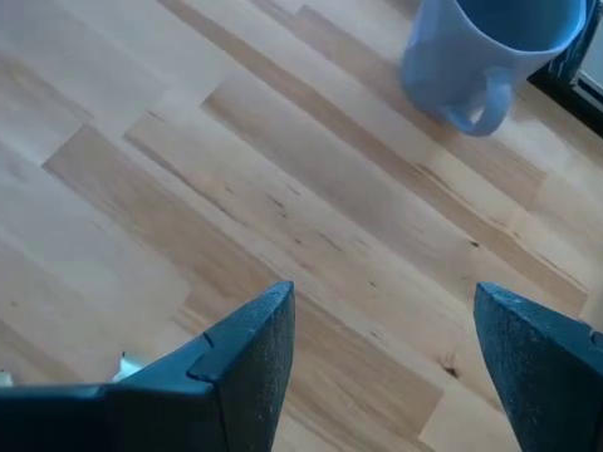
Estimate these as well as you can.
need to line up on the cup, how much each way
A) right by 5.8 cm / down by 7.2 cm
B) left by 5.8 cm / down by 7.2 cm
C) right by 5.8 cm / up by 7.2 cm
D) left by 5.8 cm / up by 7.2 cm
C)
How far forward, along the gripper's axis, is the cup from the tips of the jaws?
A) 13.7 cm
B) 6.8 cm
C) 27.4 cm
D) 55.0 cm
A)
